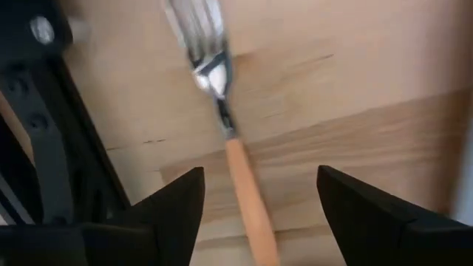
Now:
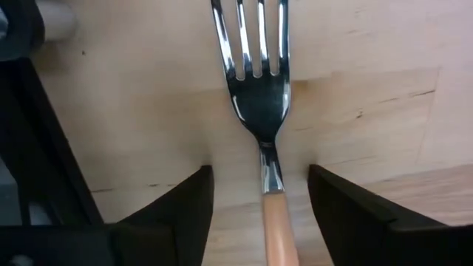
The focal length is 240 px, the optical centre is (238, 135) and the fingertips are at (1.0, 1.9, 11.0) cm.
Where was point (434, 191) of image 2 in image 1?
[354, 132]
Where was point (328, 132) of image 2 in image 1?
[266, 91]
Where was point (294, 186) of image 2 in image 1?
[249, 135]
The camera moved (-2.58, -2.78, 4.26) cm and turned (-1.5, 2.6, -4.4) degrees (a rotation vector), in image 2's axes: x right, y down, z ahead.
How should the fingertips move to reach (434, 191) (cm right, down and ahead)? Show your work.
Same point in image 1: (354, 132)
Lens distortion: small
Without the rotation = (354, 132) rotated by (1.5, -2.6, 4.4) degrees = (341, 134)
Disparity in x = 341 - 434 = -93 px
Pixels from centre = 341 - 238 = 103 px
Depth = (focal length * move right - pixels from centre * move ahead) / disparity = (240 * (-2.58) - 103 * 4.26) / (-93) = (-619.2 - 438.78) / (-93) = -1057.98 / (-93) = 11.4 cm
Right of the camera = (x - centre x) * depth / focal length = (434 - 238) * 11.4 / 240 = 9.3 cm
Down from the camera = (y - centre y) * depth / focal length = (191 - 135) * 11.4 / 240 = 2.7 cm
Offset = (right, down, depth) - fingertips = (9.3, 2.7, 11.4) - (1.0, 1.9, 11.0) = (8.3, 0.8, 0.4) cm
Would the fingertips close on that exact spot? no
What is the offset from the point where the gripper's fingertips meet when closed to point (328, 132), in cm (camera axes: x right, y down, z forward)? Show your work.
Same point in image 1: (266, 91)
Lens distortion: small
Without the rotation = (266, 91) rotated by (1.5, -2.6, 4.4) degrees = (259, 87)
Disparity in x = 259 - 328 = -69 px
Pixels from centre = 259 - 238 = 21 px
Depth = (focal length * move right - pixels from centre * move ahead) / disparity = (240 * (-2.58) - 21 * 4.26) / (-69) = (-619.2 - 89.46) / (-69) = -708.66 / (-69) = 10.3 cm
Right of the camera = (x - centre x) * depth / focal length = (328 - 238) * 10.3 / 240 = 3.9 cm
Down from the camera = (y - centre y) * depth / focal length = (132 - 135) * 10.3 / 240 = -0.1 cm
Offset = (right, down, depth) - fingertips = (3.9, -0.1, 10.3) - (1.0, 1.9, 11.0) = (2.9, -2.0, -0.7) cm
Would the fingertips close on that exact spot? no
